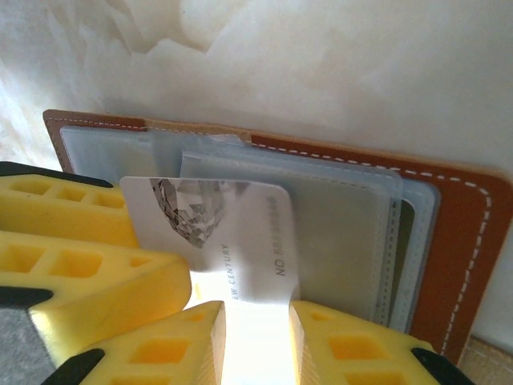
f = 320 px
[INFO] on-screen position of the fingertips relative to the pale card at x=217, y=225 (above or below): below
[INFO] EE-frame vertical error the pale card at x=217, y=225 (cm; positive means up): +2.7
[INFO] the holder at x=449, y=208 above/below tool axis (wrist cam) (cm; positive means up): +4.4
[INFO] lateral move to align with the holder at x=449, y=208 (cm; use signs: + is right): +3.6
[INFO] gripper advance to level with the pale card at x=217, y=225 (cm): 0.6
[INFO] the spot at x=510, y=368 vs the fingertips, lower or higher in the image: lower
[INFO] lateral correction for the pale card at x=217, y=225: left
